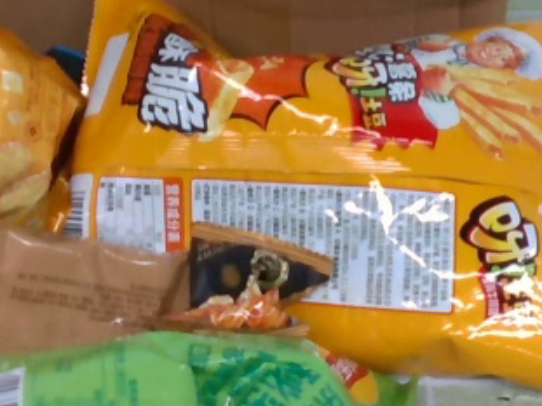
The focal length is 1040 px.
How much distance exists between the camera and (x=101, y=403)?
11.95 inches

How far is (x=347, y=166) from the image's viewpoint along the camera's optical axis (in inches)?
15.34

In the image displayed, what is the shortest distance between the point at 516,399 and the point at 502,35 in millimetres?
149

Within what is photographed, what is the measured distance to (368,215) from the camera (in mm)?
386

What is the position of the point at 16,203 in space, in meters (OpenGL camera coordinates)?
(-0.096, 0.000, -0.404)

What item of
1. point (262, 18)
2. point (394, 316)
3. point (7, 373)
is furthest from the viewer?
point (262, 18)

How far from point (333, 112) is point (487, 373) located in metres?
0.115

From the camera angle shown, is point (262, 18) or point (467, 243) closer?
point (467, 243)

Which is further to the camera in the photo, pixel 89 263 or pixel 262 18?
pixel 262 18

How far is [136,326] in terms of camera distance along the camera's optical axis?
388mm

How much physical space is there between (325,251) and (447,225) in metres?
0.046

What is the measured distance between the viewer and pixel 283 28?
1.580 feet

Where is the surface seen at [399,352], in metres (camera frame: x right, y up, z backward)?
(0.048, -0.056, -0.383)

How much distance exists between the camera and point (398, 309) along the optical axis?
0.380 metres

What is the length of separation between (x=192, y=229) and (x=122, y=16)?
10.9cm

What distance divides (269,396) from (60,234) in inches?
4.56

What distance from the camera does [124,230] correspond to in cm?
40.3

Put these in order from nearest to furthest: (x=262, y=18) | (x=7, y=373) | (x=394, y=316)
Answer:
(x=7, y=373) → (x=394, y=316) → (x=262, y=18)

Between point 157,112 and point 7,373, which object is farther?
point 157,112

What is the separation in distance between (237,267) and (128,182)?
56 mm

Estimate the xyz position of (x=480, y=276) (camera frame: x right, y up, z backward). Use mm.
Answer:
(77, -27, -379)

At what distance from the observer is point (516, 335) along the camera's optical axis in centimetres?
37.7

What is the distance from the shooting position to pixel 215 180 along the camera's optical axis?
0.397 m
